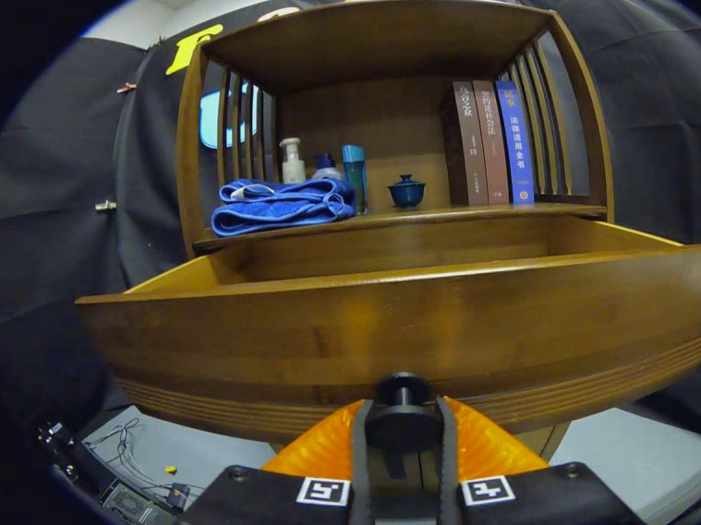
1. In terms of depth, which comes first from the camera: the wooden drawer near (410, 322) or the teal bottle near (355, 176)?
the wooden drawer
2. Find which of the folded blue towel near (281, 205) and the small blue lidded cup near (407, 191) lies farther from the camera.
the small blue lidded cup
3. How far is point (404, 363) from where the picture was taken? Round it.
6 in
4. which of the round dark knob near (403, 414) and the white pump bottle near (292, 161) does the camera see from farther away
the white pump bottle
